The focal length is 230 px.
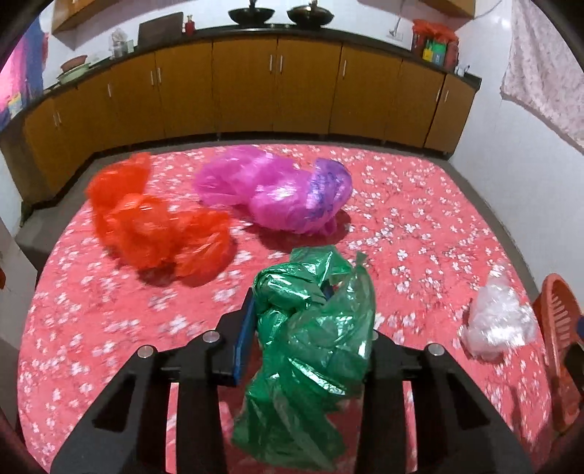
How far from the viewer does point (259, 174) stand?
153 mm

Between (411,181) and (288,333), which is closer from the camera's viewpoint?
(288,333)

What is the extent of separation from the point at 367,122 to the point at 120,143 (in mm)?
1807

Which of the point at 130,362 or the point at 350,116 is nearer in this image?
the point at 130,362

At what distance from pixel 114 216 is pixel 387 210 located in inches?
9.31

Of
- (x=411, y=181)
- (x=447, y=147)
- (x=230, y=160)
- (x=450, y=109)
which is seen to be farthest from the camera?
(x=447, y=147)

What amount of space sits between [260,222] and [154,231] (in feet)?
0.242

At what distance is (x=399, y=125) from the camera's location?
1.344 metres

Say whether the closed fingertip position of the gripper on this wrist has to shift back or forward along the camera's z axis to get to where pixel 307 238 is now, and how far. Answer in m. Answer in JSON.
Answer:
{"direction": "forward", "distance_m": 0.050}

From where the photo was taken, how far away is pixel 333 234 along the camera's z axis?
0.608 ft

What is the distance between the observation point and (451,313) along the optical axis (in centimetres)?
13.8

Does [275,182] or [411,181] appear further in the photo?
[411,181]

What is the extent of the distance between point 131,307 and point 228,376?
0.370ft

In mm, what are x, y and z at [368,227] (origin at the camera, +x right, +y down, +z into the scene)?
(70, -9, 195)

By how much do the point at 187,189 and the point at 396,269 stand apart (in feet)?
0.700

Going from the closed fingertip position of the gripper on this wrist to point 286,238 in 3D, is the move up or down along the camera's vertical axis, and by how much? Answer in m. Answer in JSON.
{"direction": "up", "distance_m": 0.034}

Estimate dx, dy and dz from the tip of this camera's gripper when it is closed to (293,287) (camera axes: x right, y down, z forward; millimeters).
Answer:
(1, -13, -35)

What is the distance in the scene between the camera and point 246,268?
15.7cm

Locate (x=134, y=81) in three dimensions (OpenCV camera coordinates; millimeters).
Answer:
(-1009, -999, 914)

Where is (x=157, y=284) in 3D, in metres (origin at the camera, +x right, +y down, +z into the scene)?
(-0.096, 0.035, 0.140)

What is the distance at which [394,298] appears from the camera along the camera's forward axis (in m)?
0.147

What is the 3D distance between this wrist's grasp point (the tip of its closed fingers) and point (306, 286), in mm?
36

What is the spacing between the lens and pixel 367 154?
296mm

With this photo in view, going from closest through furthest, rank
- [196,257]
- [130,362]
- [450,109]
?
[130,362], [196,257], [450,109]

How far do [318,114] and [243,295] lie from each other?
1.434 meters

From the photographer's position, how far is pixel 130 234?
11.5 cm

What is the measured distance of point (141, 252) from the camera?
121 mm
